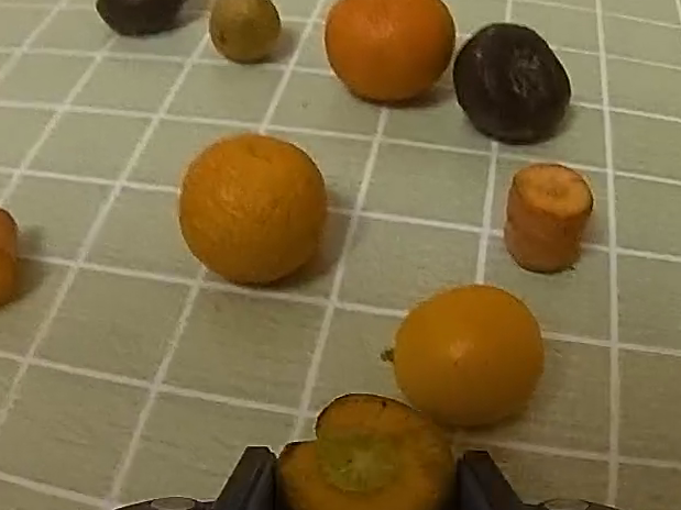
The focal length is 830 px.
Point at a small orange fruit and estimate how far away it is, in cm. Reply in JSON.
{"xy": [390, 36], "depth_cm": 25.5}
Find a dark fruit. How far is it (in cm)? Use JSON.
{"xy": [512, 86], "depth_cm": 25.0}
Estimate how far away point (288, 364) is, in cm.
20.8
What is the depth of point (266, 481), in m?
0.123
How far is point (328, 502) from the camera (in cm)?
12.5
